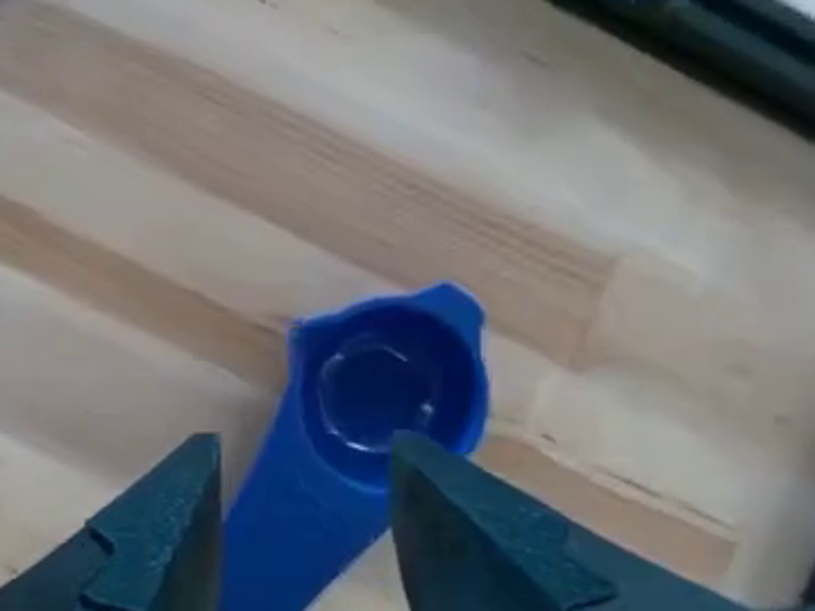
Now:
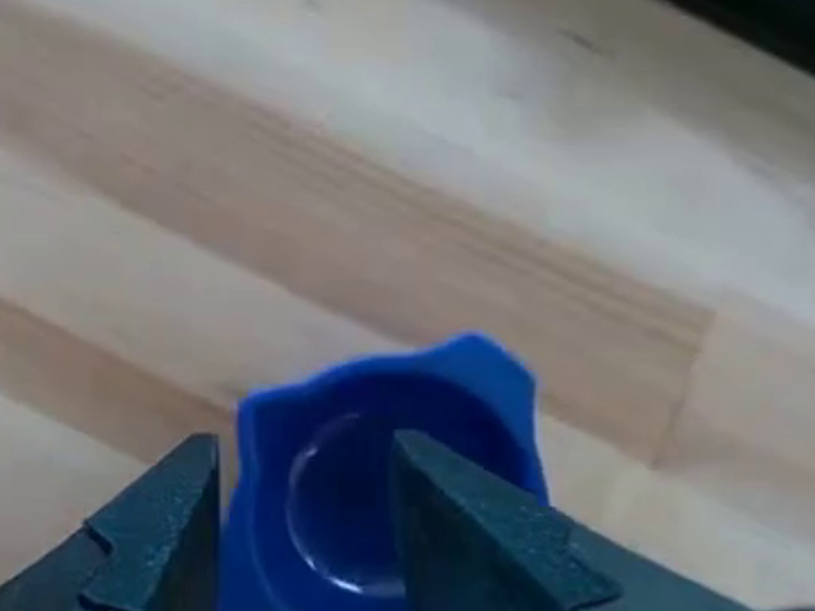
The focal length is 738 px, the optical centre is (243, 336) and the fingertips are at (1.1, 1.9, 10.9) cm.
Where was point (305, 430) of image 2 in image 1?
[333, 344]
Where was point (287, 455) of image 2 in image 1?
[320, 360]
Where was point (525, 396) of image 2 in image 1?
[479, 325]
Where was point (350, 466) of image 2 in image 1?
[362, 369]
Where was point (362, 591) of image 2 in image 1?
[371, 450]
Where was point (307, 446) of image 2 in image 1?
[334, 353]
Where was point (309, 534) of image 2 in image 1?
[336, 413]
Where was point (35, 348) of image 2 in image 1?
[142, 290]
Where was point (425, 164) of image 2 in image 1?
[415, 154]
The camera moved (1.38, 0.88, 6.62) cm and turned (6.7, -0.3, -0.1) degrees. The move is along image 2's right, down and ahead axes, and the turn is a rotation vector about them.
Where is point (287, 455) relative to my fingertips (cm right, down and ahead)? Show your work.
In image 1: (320, 360)
Lens distortion: small
Corrected for the turn = (320, 360) rotated by (-6.7, 0.3, 0.1) degrees = (325, 447)
Disparity in x = 325 - 287 = 38 px
Pixels from centre = 325 - 243 = 82 px
Depth = (focal length * move right - pixels from centre * move ahead) / disparity = (738 * 1.38 - 82 * 6.62) / 38 = (1018.44 - 542.84) / 38 = 475.6 / 38 = 12.5 cm
Right of the camera = (x - centre x) * depth / focal length = (287 - 243) * 12.5 / 738 = 0.7 cm
Down from the camera = (y - centre y) * depth / focal length = (455 - 336) * 12.5 / 738 = 2.0 cm
Offset = (right, down, depth) - fingertips = (0.7, 2.0, 12.5) - (1.1, 1.9, 10.9) = (-0.4, 0.1, 1.6) cm
Is that point where the fingertips would close? no
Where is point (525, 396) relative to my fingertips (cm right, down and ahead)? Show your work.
In image 1: (479, 325)
Lens distortion: small
Corrected for the turn = (479, 325) rotated by (-6.7, 0.3, 0.1) degrees = (484, 412)
Disparity in x = 484 - 525 = -41 px
Pixels from centre = 484 - 243 = 241 px
Depth = (focal length * move right - pixels from centre * move ahead) / disparity = (738 * 1.38 - 241 * 6.62) / (-41) = (1018.44 - 1595.42) / (-41) = -576.98 / (-41) = 14.1 cm
Right of the camera = (x - centre x) * depth / focal length = (525 - 243) * 14.1 / 738 = 5.4 cm
Down from the camera = (y - centre y) * depth / focal length = (396 - 336) * 14.1 / 738 = 1.1 cm
Offset = (right, down, depth) - fingertips = (5.4, 1.1, 14.1) - (1.1, 1.9, 10.9) = (4.3, -0.8, 3.2) cm
Is that point where the fingertips would close? no
